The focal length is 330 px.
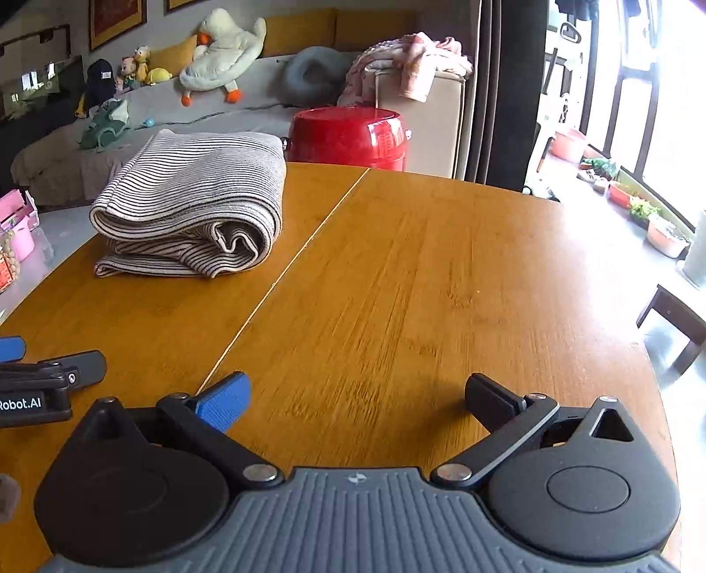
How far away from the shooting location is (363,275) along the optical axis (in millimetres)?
225

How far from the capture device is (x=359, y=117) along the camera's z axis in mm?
595

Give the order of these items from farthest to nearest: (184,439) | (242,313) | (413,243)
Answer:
(413,243) > (242,313) > (184,439)

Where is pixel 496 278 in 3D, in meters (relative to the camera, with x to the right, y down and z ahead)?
(0.101, -0.015, 0.224)

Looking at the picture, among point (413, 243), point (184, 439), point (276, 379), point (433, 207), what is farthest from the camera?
point (433, 207)

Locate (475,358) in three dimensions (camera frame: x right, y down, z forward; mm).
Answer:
(65, 32, 170)

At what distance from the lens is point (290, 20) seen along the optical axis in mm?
1194

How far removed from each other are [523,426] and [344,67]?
4.911 ft

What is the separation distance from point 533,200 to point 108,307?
17.44 inches

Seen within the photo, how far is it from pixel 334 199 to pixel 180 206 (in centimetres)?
16.0

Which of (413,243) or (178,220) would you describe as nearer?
(178,220)

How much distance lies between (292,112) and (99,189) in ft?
3.131

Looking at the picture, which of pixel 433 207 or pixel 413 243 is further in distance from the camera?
pixel 433 207

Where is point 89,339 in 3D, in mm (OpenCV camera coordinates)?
(-187, 28, 173)

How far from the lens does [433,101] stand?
2.403 ft

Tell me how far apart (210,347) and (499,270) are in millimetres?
205

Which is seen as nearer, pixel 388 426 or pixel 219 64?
pixel 388 426

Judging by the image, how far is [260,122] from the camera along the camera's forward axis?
104.5 centimetres

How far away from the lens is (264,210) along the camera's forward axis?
0.713ft

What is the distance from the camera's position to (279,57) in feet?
4.011

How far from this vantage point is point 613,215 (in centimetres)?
168.1

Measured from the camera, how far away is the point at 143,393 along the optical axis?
0.482ft

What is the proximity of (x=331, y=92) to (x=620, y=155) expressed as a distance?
2.810m
